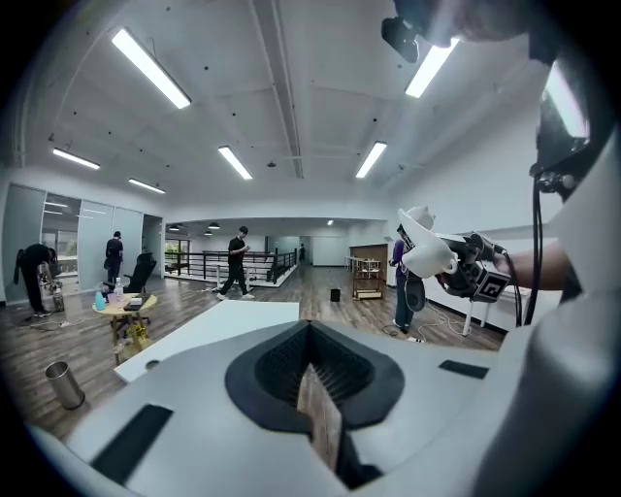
**What's nearer the camera in this picture, the surface at 239,165 or the surface at 371,291? Format: JSON**
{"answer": "surface at 239,165"}

**Range to the surface at 343,202, in m? Format: JSON**
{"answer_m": 4.27}

**How far from the camera would you say the surface at 304,313 is, in m? Format: JSON**
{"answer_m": 2.60}

**Measure how much further back the surface at 315,287 is relative to the surface at 420,319. (in m) Format: JSON**
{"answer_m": 2.34}

**So how far away from us is the surface at 238,249 in this picture, in m? Format: JSON**
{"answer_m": 3.08}

**What's the as-the-crow-flies distance from the surface at 343,202 to the surface at 238,249, in m? Format: JSON**
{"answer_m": 3.24}

**Please determine how far apart the surface at 304,313 and the surface at 315,287 are. (in m) Format: JSON**
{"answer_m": 1.80}

